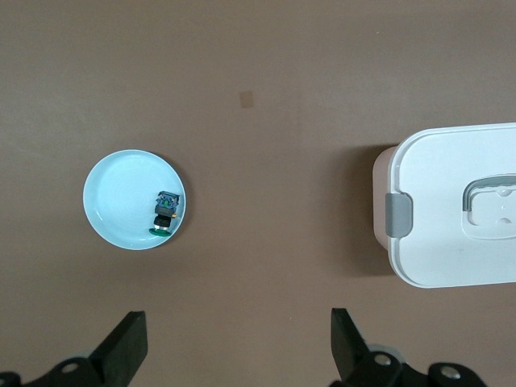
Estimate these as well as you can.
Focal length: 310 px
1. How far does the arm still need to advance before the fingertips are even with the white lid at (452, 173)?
approx. 11.3 in
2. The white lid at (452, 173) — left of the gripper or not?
no
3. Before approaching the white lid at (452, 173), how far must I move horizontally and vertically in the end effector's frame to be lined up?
right: 11.2 in, then up: 2.8 in
